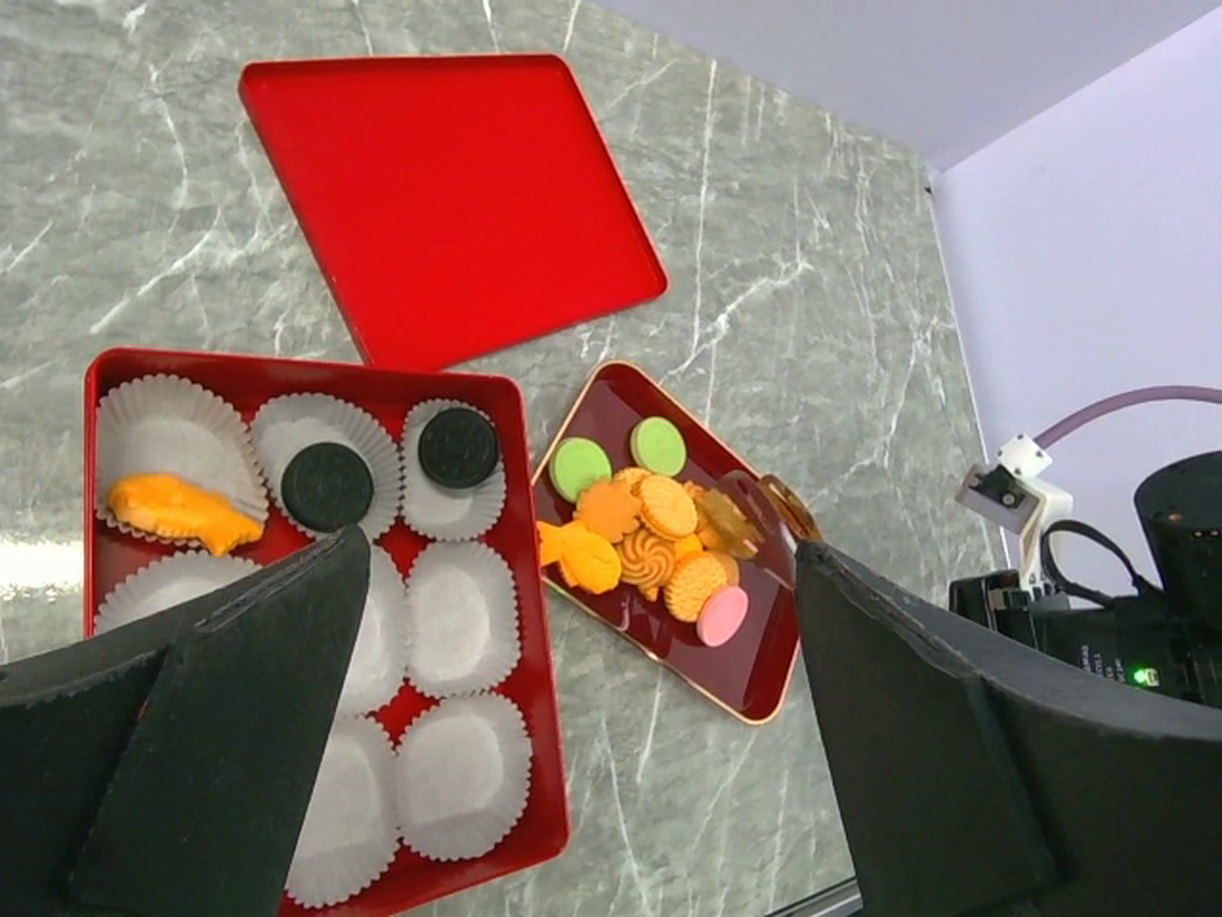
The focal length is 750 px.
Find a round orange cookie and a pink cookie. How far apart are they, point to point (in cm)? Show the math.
Round orange cookie: at (697, 577), depth ≈ 49.4 cm
Pink cookie: at (722, 612), depth ≈ 50.7 cm
Difference in the image plane ≈ 3.1 cm
Depth difference = 50.7 - 49.4 = 1.3 cm
Straight-line distance = √(difference in the image plane² + depth difference²) = √(3.1² + 1.3²) = 3.4 cm
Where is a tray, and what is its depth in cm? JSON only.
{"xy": [243, 381], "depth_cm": 35.7}
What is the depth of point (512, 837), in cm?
38.4
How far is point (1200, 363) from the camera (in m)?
0.696
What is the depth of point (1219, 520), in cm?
27.9
